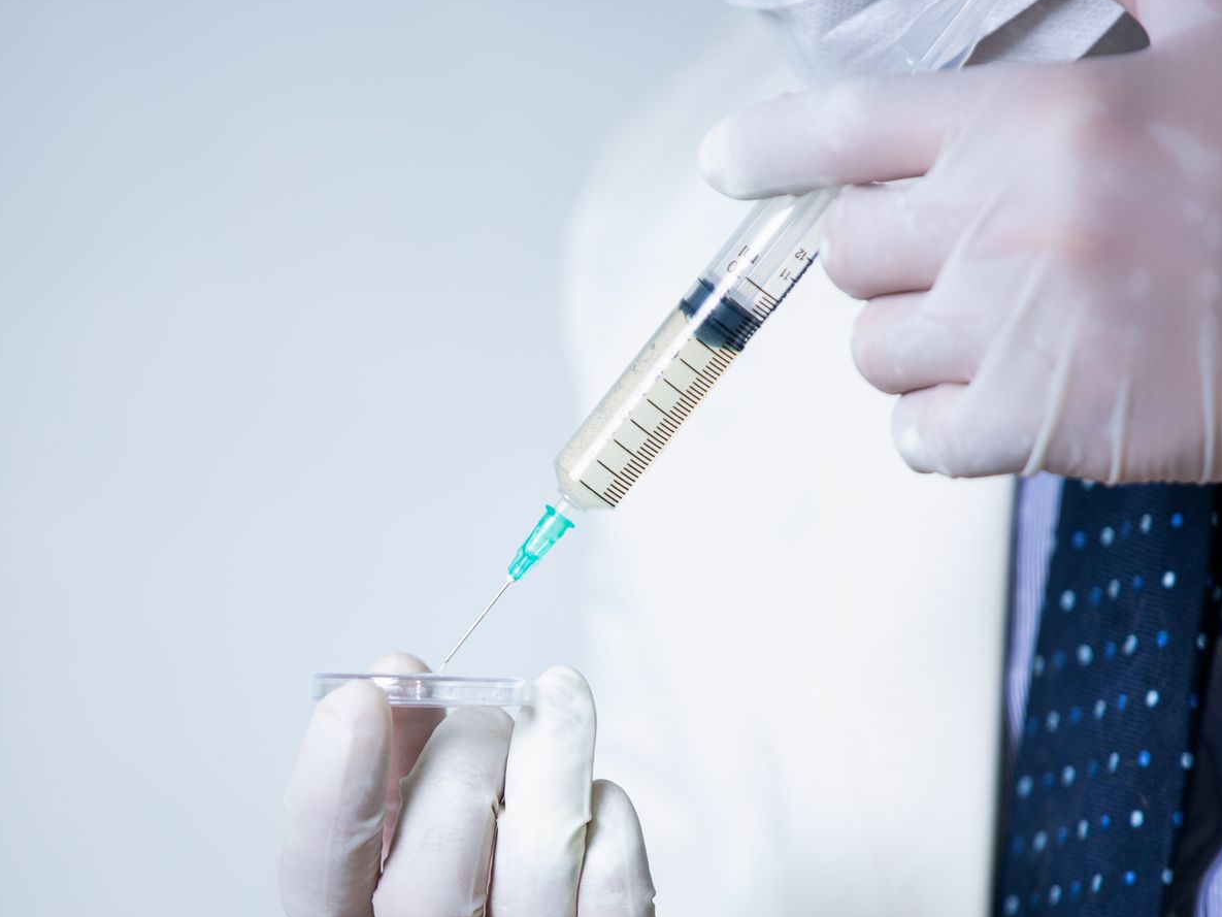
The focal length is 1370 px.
Which is nearest the camera out of the surface at (1006, 529) and the syringe barrel located at (690, 350)?
syringe barrel located at (690, 350)

Would you say the petri dish located at (432, 688) or the surface at (901, 726) is farther from the camera?
surface at (901, 726)

Compute the depth of the surface at (57, 570) in camera coordinates. (in inches) Just the number.
18.6

From where this photo was taken, how far away is the surface at (104, 88) in inches? Just the number.
18.3

